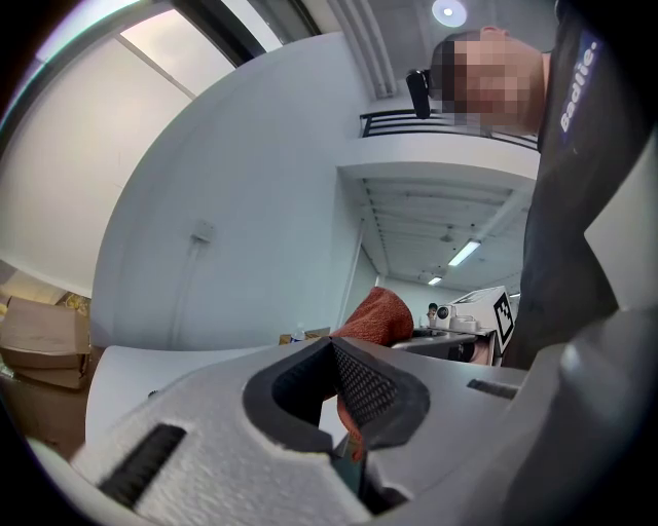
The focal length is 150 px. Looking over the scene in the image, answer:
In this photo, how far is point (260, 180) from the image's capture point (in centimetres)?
76.4

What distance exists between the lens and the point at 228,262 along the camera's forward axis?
0.685 m

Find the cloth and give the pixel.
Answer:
(374,316)

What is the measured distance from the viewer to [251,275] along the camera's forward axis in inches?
31.97

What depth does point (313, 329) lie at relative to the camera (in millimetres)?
1498

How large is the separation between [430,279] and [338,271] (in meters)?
3.768

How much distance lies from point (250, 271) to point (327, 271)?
908 millimetres

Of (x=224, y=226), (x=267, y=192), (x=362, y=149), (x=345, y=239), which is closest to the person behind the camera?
(x=224, y=226)

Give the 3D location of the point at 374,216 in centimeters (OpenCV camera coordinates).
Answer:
(76.3, -78.2, 252.7)

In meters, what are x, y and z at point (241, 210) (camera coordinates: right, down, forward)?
(-0.448, -0.263, 0.700)

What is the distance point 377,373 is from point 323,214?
1.410m

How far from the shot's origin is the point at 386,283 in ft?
16.090

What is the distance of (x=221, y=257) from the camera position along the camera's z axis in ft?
2.130

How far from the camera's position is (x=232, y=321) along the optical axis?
726mm

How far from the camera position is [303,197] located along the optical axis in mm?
1113

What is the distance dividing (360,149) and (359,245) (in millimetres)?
1297

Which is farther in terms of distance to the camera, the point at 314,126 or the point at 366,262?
the point at 366,262

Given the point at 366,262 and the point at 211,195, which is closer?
the point at 211,195
